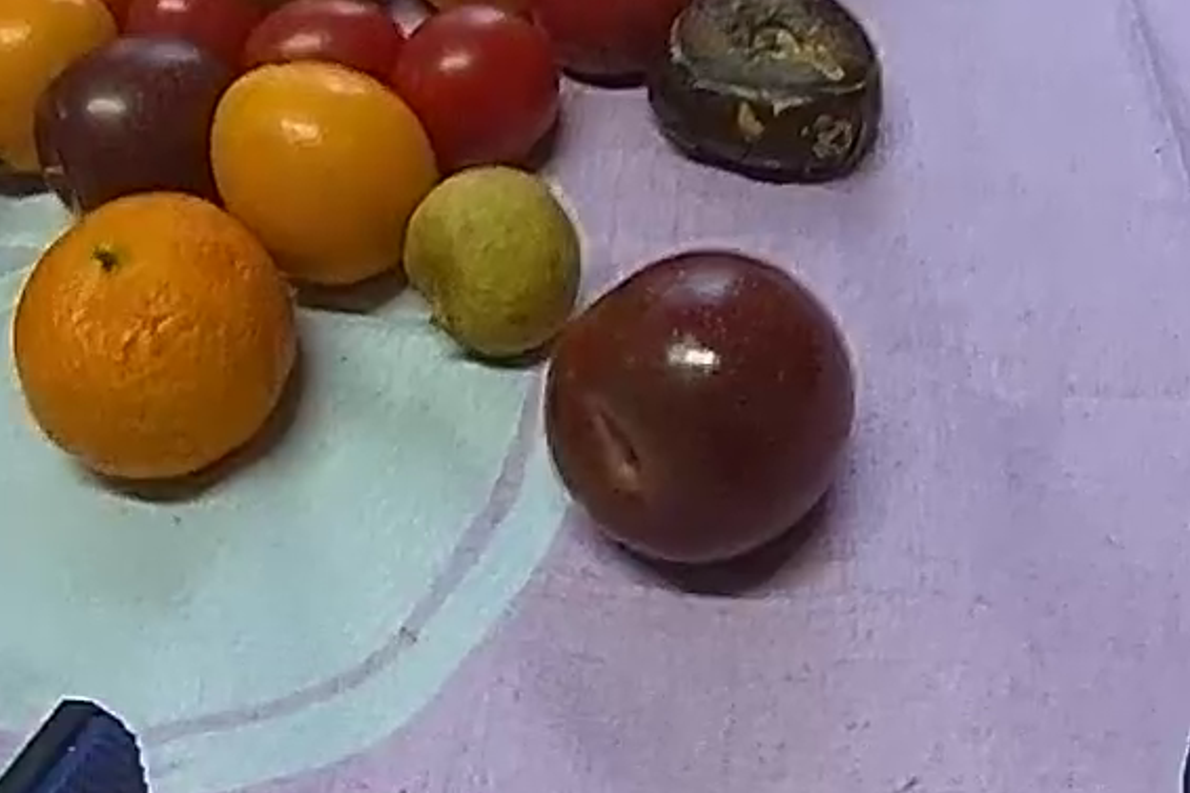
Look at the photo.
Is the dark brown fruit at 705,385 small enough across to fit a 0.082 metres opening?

Yes

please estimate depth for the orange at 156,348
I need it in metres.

It's about 0.172 metres away.

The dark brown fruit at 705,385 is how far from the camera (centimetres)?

Approximately 15.8 centimetres.

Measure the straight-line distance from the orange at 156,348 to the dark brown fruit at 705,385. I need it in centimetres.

Estimated: 7.8 centimetres.

